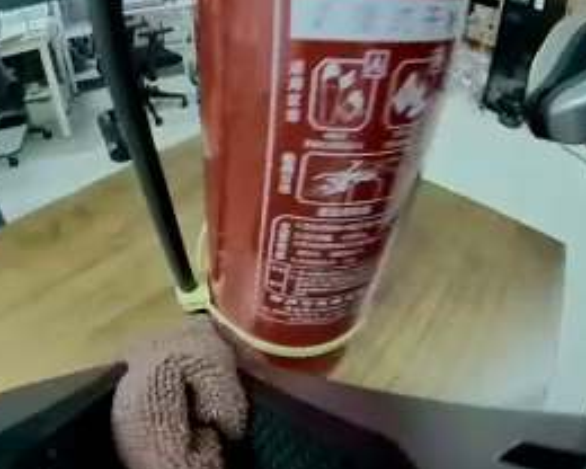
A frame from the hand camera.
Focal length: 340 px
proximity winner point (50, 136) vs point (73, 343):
point (73, 343)
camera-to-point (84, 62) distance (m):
2.44
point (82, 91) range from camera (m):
2.51
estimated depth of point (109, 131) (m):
1.64
